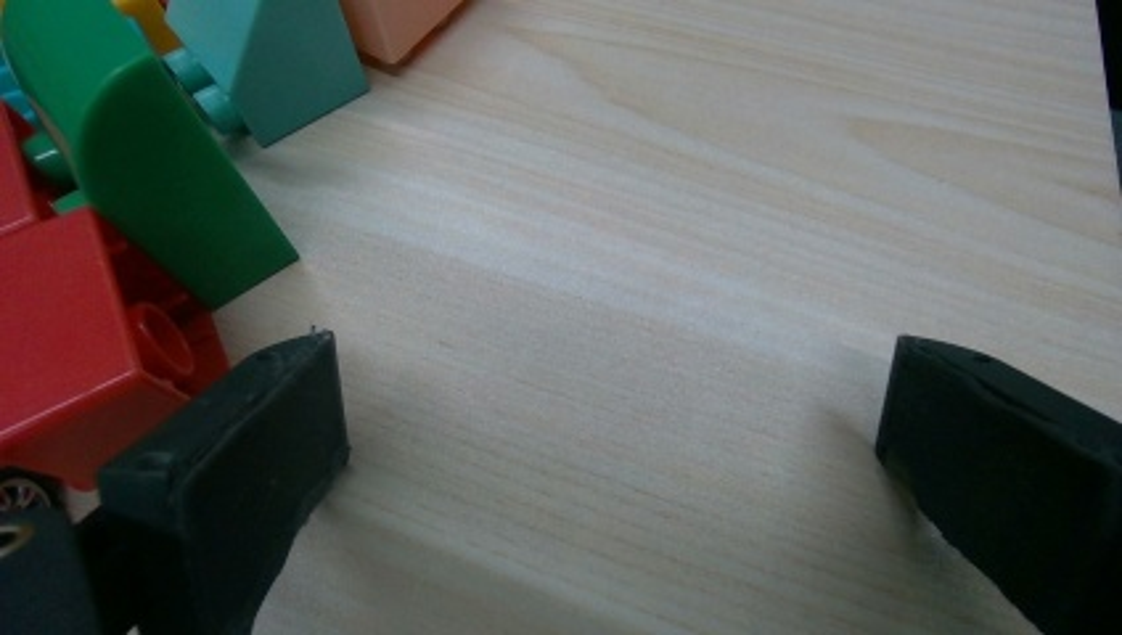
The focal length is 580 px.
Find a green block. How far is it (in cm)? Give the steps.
Pixel: (146, 170)
Edges: (78, 181), (188, 104)
Size in pixels = sqrt((188 - 78)^2 + (181 - 104)^2) = 134 px
Actual size ≈ 1.8 cm
Distance = focal length * actual size / size in pixels = 580 * 1.8 / 134 = 7.8 cm
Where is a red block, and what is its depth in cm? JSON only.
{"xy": [80, 350], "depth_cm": 7.2}
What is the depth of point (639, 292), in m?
0.113
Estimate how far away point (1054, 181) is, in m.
0.125
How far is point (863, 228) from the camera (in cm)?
11.9
